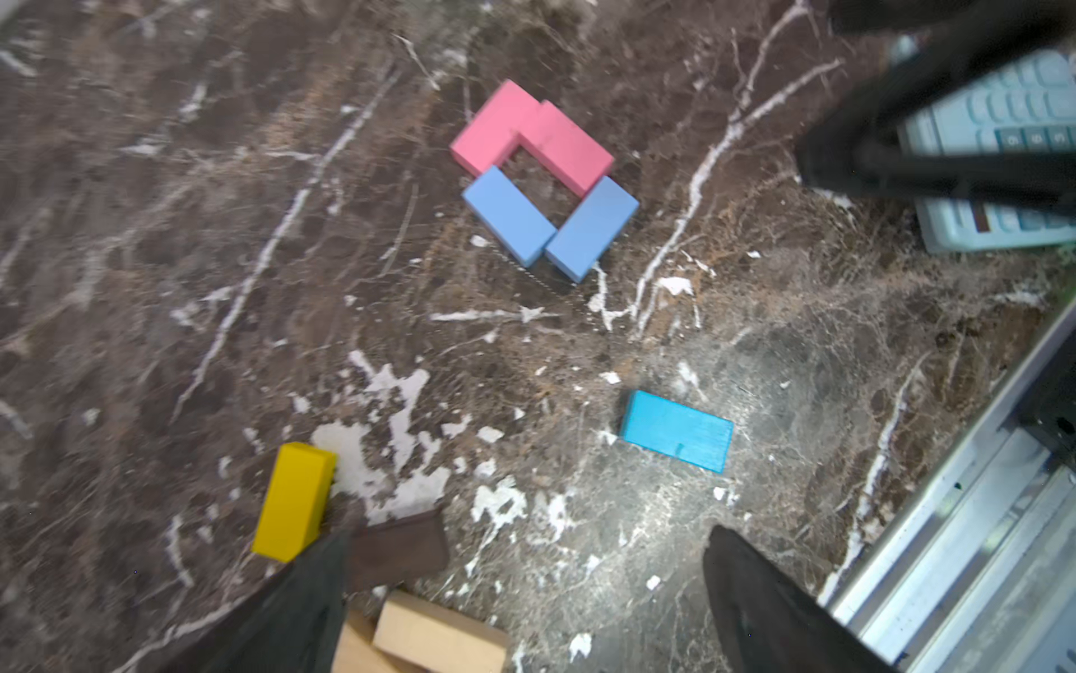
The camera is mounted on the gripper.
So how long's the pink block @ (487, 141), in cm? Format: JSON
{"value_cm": 6.4}
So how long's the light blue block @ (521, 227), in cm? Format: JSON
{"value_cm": 6.1}
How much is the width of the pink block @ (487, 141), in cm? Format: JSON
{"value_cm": 3.4}
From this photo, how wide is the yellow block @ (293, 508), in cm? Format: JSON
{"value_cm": 3.4}
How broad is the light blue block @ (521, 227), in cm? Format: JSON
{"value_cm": 3.1}
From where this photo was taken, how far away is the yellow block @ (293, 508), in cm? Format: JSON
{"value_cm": 22.8}
